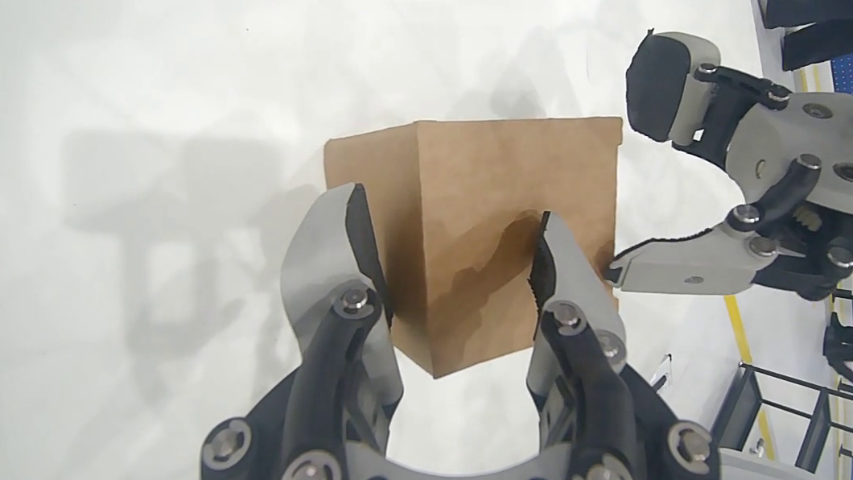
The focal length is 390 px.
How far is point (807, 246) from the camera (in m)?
0.13
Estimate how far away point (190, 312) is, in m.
0.14
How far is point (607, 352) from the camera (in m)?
0.09
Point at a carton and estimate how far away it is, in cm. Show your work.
Pixel: (516, 210)
Opposite edges: (472, 121), (477, 364)
Apparent size = √((477 − 472)² + (364 − 121)²) = 243 px
Real size ≈ 7.9 cm
Distance = focal length × real size ÷ apparent size = 390 × 7.9 ÷ 243 = 12.7 cm
